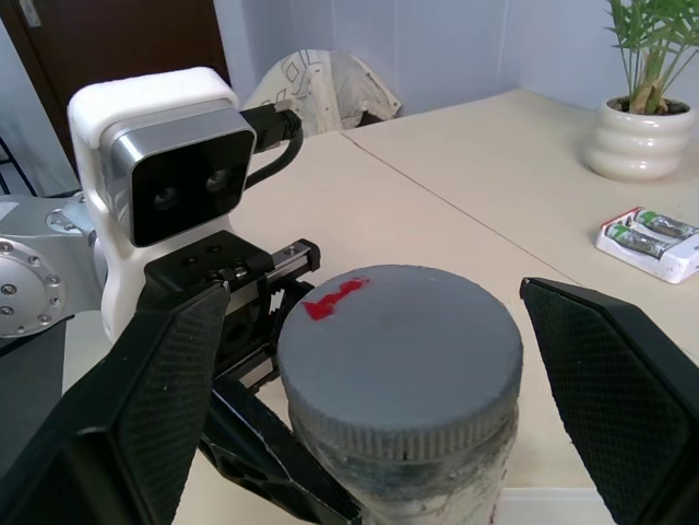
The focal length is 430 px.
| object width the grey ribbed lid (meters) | 0.05 |
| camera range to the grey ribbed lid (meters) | 0.09 |
